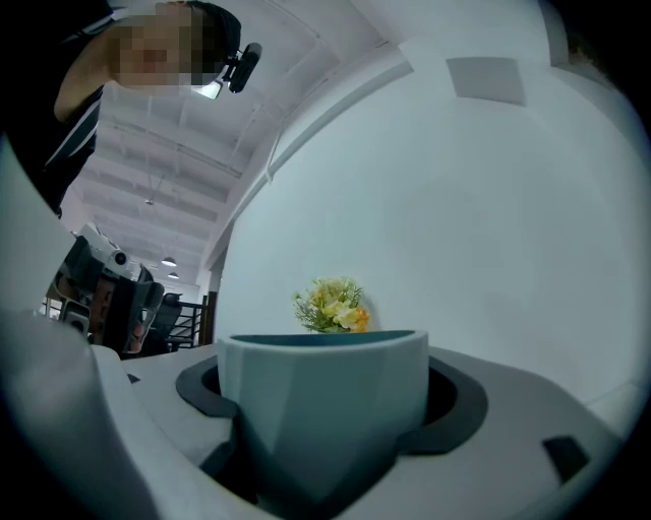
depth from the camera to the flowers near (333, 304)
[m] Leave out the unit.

0.305

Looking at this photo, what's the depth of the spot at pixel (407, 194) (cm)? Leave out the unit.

35.5

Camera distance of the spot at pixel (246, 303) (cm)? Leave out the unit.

86.8

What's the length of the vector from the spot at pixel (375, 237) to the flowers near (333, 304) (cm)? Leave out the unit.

20.9

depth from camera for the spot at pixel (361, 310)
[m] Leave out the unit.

0.308

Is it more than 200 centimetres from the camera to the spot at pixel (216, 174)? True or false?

True

